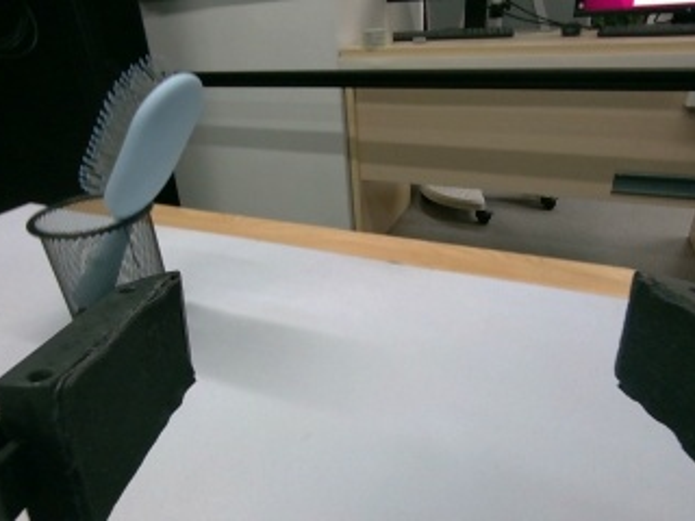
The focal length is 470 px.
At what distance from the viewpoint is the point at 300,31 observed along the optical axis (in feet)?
4.641

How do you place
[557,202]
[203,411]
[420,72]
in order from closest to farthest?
[203,411], [420,72], [557,202]

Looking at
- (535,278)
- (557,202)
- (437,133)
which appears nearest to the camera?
(535,278)

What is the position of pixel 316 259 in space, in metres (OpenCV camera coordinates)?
(-0.032, -0.001, 0.485)

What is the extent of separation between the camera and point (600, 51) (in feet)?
3.697

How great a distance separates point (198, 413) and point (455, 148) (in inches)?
50.45

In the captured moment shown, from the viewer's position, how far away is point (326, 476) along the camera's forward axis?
256 millimetres

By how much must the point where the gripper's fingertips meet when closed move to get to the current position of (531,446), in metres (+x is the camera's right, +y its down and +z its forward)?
(0.091, 0.098, 0.149)

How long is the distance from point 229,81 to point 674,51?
43.14 inches

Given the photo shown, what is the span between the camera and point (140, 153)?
0.305m

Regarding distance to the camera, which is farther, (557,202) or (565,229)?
(557,202)

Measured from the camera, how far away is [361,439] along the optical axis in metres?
0.276

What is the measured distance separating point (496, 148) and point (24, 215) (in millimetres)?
1170

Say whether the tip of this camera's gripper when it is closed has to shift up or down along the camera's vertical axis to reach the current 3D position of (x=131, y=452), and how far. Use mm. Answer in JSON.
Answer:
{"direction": "down", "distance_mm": 23}

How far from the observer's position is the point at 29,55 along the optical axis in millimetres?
1380

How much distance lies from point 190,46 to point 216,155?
1.229 feet

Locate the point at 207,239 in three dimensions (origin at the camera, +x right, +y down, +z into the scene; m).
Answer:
(-0.161, -0.024, 0.548)

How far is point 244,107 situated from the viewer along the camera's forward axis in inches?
64.65

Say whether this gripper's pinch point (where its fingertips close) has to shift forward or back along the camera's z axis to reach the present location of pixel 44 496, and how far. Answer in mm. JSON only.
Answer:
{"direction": "back", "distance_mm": 51}

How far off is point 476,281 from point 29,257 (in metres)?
0.487

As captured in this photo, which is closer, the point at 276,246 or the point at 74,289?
the point at 74,289

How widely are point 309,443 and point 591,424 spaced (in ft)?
0.543

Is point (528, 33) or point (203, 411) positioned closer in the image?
point (203, 411)

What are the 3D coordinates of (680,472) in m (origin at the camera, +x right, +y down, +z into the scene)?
(0.173, 0.110, 0.239)

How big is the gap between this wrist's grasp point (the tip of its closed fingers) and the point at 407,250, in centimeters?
42.6

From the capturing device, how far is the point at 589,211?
2.016m

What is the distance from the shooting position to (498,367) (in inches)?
12.62
